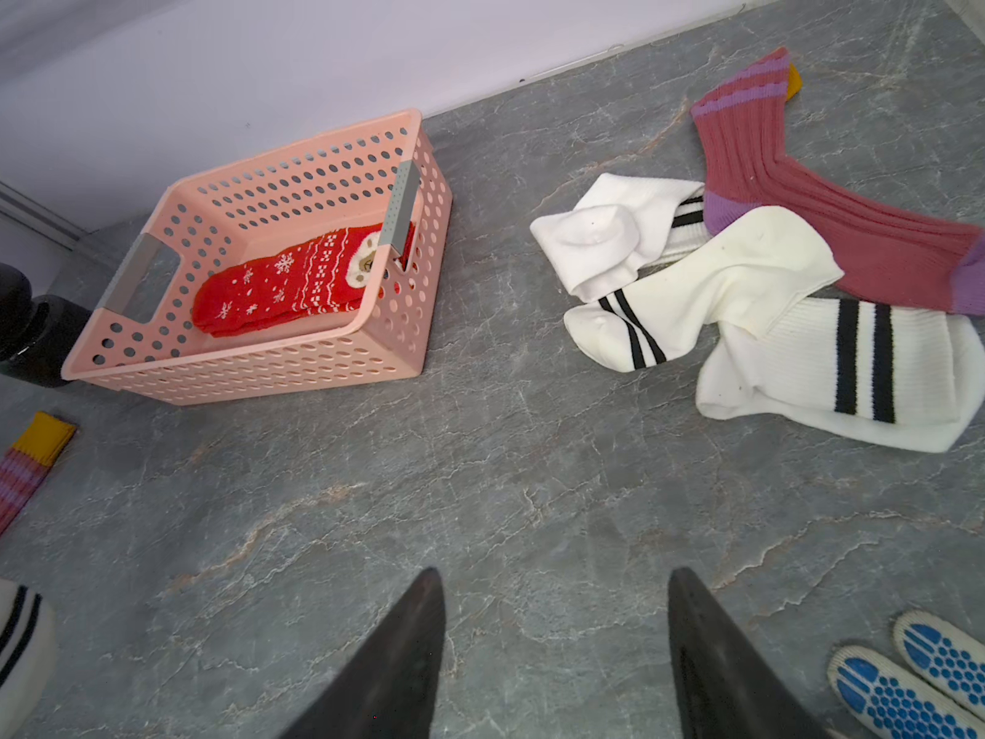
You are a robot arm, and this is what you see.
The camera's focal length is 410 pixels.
the maroon sock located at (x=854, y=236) horizontal side vs hand: Right.
the matching white socks lateral offset from the fingertips: Right 12.6 centimeters.
EE-frame vertical error the maroon sock: Up 3.3 centimeters.
